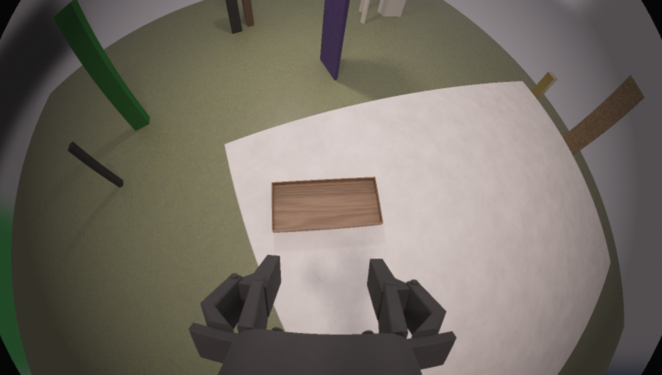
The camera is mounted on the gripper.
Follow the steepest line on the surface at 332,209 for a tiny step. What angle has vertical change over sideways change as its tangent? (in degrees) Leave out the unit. 0
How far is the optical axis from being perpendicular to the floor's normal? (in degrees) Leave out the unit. 67
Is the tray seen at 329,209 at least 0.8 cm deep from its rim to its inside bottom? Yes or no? yes
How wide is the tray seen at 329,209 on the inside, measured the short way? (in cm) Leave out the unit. 9.5
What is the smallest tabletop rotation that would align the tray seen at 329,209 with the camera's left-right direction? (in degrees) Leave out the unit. 6
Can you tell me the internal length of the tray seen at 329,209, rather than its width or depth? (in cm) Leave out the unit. 20.7
